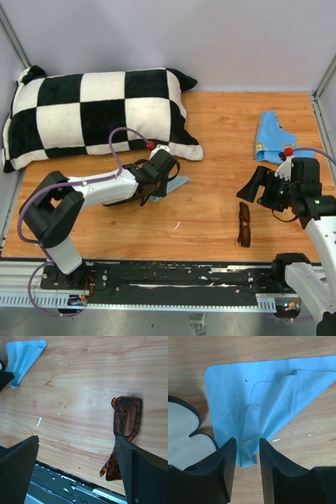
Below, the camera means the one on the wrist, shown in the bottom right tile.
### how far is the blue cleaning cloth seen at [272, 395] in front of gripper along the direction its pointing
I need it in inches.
About 1.4 in.

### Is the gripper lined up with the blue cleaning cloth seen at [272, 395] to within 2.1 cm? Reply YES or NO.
NO.

